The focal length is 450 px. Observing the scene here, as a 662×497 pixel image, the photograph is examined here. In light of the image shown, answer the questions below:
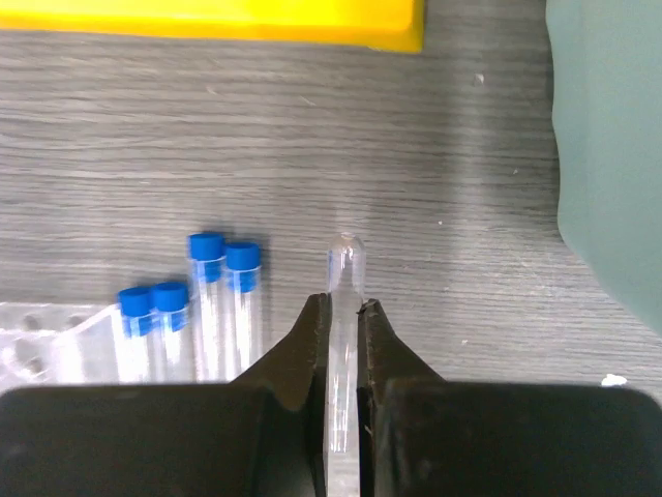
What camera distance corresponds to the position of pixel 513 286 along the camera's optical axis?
170 mm

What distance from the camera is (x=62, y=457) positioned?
0.032m

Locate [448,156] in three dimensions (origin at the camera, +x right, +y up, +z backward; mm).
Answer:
(43, 33, -162)

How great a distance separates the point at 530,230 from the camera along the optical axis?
16.5 cm

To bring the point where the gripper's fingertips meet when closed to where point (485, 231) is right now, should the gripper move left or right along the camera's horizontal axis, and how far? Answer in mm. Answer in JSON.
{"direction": "right", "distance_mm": 54}

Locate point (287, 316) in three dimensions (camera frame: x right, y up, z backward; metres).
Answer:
(-0.017, -0.027, -0.180)

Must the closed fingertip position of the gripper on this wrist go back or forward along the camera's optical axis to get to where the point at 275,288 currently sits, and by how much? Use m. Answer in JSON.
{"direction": "forward", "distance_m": 0.029}

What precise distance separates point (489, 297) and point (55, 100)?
179 millimetres

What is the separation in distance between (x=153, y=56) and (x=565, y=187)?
0.151 meters

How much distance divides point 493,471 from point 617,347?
0.585 ft

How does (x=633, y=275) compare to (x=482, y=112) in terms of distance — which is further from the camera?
(x=482, y=112)

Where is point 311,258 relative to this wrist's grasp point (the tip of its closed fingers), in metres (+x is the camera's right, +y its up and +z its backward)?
(-0.011, 0.016, -0.025)

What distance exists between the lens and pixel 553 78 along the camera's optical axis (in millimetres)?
154

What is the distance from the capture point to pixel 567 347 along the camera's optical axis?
0.570ft

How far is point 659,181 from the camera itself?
8.9 cm

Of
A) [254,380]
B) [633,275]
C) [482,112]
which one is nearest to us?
[254,380]

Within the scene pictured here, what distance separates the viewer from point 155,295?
0.170 metres

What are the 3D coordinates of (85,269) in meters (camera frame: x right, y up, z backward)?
(-0.098, -0.008, -0.182)

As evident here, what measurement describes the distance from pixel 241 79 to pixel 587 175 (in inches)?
4.65

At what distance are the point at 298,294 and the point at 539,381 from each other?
10.4 cm

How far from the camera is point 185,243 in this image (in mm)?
177

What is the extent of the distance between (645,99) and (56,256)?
201mm

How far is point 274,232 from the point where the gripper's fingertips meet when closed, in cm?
4.4

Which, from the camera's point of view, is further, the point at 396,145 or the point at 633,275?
the point at 396,145

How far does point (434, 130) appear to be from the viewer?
0.161 metres

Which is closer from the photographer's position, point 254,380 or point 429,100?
point 254,380

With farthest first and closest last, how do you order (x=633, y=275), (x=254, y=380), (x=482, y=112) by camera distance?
(x=482, y=112)
(x=633, y=275)
(x=254, y=380)
